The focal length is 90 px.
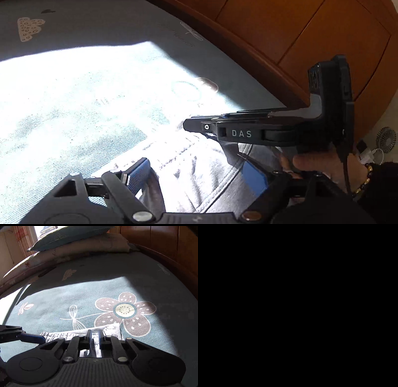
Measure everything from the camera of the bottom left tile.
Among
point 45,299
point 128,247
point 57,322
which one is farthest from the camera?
point 128,247

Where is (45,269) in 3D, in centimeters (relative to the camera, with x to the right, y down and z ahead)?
(-43.8, -36.5, 66.1)

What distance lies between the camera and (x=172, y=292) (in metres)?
0.210

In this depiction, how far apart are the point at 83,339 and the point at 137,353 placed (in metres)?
0.058

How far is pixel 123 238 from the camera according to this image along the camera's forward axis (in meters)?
0.537

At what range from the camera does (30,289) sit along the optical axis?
1.462 ft

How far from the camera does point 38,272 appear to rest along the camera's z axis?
0.675 metres

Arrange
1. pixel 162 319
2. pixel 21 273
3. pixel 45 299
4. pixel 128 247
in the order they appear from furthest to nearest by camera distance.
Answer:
pixel 21 273, pixel 128 247, pixel 45 299, pixel 162 319

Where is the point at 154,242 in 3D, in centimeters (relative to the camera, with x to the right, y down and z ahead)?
(35.0, -40.8, 34.9)

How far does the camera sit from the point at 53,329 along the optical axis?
210mm

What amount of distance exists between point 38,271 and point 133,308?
854 millimetres

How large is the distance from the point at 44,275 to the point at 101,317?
0.570 meters

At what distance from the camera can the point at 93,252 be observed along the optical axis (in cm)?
59.1

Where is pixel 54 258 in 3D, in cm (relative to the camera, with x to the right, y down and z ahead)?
(-34.5, -43.0, 61.4)

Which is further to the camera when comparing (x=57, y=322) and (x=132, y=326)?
(x=57, y=322)

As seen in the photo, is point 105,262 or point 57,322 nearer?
point 57,322

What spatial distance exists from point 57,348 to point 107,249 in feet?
2.248

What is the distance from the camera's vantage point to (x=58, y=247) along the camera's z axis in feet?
1.815

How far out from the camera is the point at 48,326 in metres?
0.220

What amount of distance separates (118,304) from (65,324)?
0.137 metres

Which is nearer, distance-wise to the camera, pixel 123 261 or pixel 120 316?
pixel 120 316

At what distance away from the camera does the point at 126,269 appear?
349 millimetres

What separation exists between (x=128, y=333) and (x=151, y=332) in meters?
0.047
